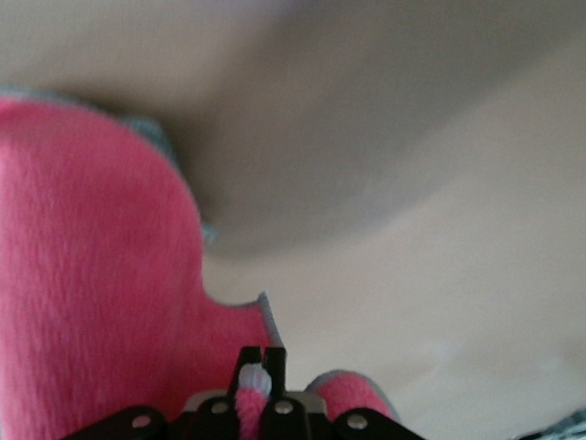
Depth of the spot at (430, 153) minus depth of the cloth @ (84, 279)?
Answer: 3.4 inches
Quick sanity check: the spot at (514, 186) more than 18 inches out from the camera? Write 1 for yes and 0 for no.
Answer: 0
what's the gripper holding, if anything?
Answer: a pink cloth with grey edging
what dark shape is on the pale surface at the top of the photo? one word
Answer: shadow
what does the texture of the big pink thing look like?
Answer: soft and fuzzy
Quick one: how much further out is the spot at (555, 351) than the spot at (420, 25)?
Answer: 10.1 inches
